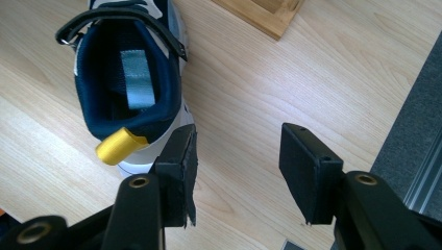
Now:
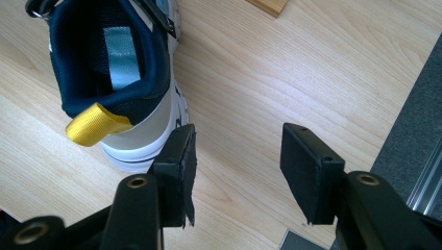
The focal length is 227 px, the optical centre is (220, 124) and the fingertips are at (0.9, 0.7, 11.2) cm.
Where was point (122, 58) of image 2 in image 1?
[137, 80]
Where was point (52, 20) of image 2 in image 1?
[80, 48]
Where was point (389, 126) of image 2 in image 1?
[380, 143]
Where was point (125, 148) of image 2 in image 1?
[139, 163]
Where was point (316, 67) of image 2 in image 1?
[314, 87]
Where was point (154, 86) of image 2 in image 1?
[170, 110]
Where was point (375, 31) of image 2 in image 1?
[368, 56]
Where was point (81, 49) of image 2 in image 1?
[101, 71]
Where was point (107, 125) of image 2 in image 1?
[131, 146]
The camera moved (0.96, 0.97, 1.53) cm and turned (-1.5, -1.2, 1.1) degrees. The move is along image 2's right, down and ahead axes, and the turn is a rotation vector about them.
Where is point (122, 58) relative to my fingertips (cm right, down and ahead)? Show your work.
Match in image 1: (137, 80)
Lens distortion: small
Without the rotation = (137, 80) rotated by (1.5, 1.2, -1.1) degrees = (141, 76)
Shift in x = 141 - 122 = 19 px
Pixels from centre = 141 - 220 = -79 px
Depth = (focal length · move right - pixels from centre · move ahead) / shift = (227 · 0.96 - (-79) · 1.53) / 19 = (217.92 - (-120.87)) / 19 = 338.79 / 19 = 17.8 cm
Right of the camera = (x - centre x) · depth / focal length = (122 - 220) · 17.8 / 227 = -7.7 cm
Down from the camera = (y - centre y) · depth / focal length = (58 - 124) · 17.8 / 227 = -5.2 cm
From the fingertips = (right, down, depth) - fingertips = (-7.7, -5.2, 17.8) - (0.9, 0.7, 11.2) = (-8.6, -5.9, 6.6) cm
If I closed now, would that point be between the fingertips? no
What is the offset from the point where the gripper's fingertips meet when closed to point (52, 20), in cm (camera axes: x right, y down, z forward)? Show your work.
Match in image 1: (80, 48)
Lens distortion: small
Without the rotation = (80, 48) rotated by (1.5, 1.2, -1.1) degrees = (84, 45)
Shift in x = 84 - 52 = 32 px
Pixels from centre = 84 - 220 = -136 px
Depth = (focal length · move right - pixels from centre · move ahead) / shift = (227 · 0.96 - (-136) · 1.53) / 32 = (217.92 - (-208.08)) / 32 = 426 / 32 = 13.3 cm
Right of the camera = (x - centre x) · depth / focal length = (52 - 220) · 13.3 / 227 = -9.8 cm
Down from the camera = (y - centre y) · depth / focal length = (20 - 124) · 13.3 / 227 = -6.1 cm
From the fingertips = (right, down, depth) - fingertips = (-9.8, -6.1, 13.3) - (0.9, 0.7, 11.2) = (-10.7, -6.8, 2.1) cm
If I closed now, would that point be between the fingertips? no
